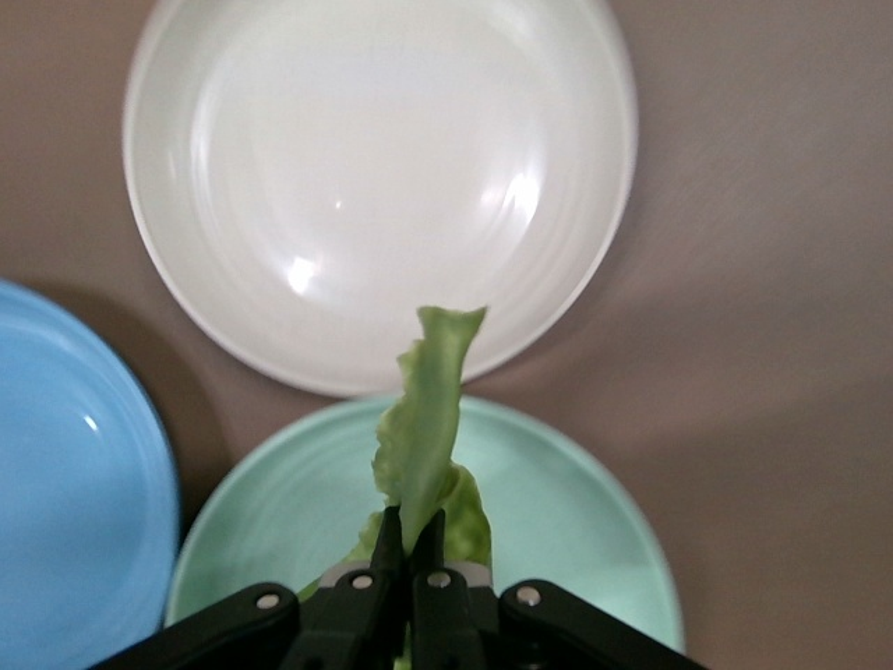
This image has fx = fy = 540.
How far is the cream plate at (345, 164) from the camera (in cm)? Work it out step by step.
Real span: about 19.0 cm
Edge pixels: (131, 198), (625, 198)
Apparent span = 625 - 131 = 494 px
Depth = focal length * real span / apparent span = 540 * 19.0 / 494 = 20.8 cm
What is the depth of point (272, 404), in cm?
23.4
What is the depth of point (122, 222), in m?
0.238
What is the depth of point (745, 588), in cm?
22.4
